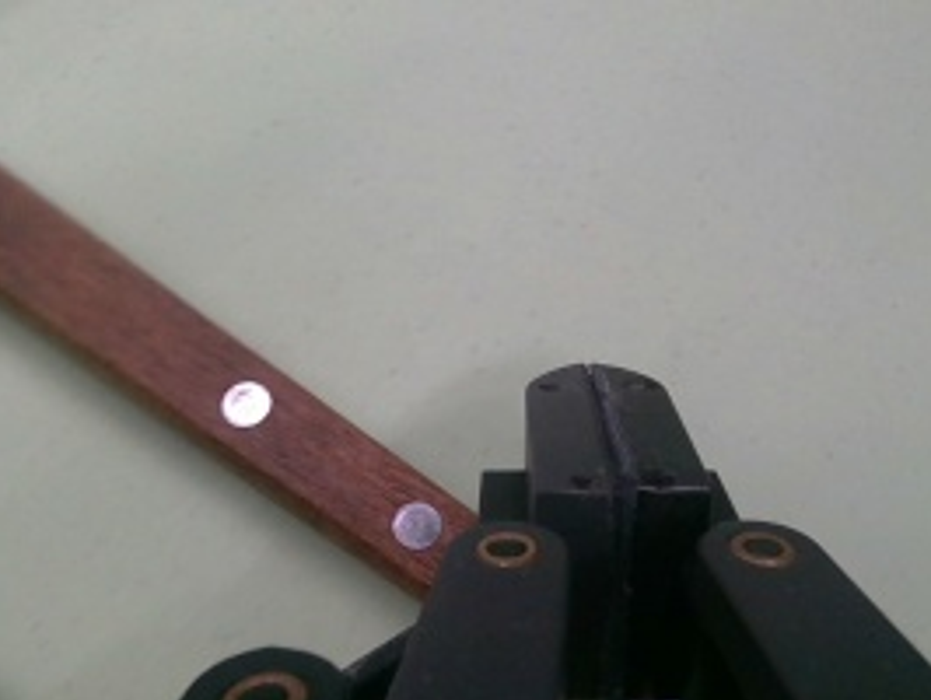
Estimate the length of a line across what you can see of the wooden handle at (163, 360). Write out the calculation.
Real span ~ 1.4 cm
Edge pixels: (140, 394), (196, 313)
Span in pixels = sqrt((196 - 140)**2 + (394 - 313)**2) = 98 px
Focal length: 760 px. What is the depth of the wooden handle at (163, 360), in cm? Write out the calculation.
Depth = focal length * real span / span in pixels = 760 * 1.4 / 98 = 10.9 cm
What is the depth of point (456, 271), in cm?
12.3
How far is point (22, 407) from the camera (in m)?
0.104
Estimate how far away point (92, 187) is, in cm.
11.7
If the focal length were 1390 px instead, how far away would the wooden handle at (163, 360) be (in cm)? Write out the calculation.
Depth = focal length * real span / span in pixels = 1390 * 1.4 / 98 = 19.9 cm
